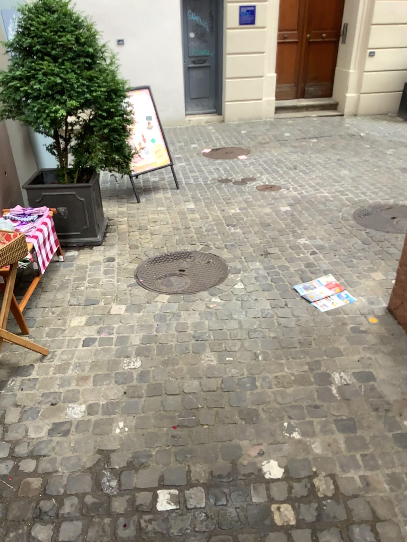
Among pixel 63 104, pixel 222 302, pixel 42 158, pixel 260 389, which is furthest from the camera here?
pixel 42 158

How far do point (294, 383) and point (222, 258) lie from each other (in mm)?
1461

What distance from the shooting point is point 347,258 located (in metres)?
3.51

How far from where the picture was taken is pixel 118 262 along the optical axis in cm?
358

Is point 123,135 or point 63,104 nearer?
point 63,104

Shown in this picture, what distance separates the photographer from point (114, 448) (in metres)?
2.01

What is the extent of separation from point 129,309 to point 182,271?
24.0 inches

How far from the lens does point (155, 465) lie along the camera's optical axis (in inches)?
76.2

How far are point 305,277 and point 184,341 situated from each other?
1.11 metres

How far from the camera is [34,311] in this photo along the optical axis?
2984 millimetres

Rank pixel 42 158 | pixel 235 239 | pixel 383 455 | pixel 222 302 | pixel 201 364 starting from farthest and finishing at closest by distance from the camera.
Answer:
1. pixel 42 158
2. pixel 235 239
3. pixel 222 302
4. pixel 201 364
5. pixel 383 455

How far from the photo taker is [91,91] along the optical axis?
11.2 ft

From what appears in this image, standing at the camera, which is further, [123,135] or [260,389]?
[123,135]

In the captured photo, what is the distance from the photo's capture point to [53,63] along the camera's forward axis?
329 cm

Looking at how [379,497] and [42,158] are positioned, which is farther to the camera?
[42,158]

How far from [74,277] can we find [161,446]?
172 centimetres

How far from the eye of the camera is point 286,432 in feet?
6.80

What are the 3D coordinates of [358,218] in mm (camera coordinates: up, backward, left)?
(444, -4234, -1468)

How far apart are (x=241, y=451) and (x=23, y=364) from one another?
1.31 m

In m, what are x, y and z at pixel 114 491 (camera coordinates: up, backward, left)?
(-0.93, -1.83, 0.36)

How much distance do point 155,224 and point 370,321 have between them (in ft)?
7.37

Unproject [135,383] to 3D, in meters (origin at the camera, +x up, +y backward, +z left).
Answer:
(-0.62, -2.37, 0.35)

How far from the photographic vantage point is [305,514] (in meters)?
1.74
